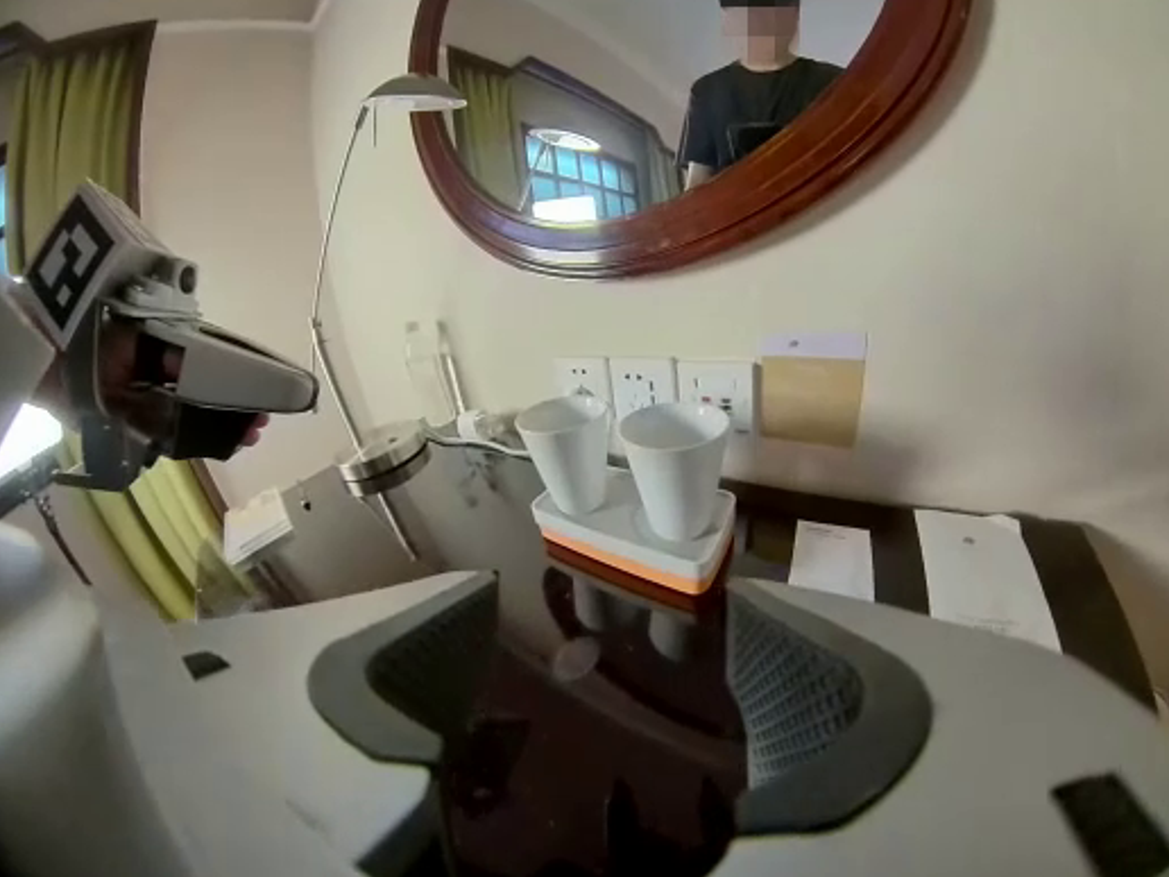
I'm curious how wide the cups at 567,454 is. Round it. 7 cm wide.
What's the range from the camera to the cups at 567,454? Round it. Close to 28 cm.
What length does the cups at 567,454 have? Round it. Maybe 11 cm.
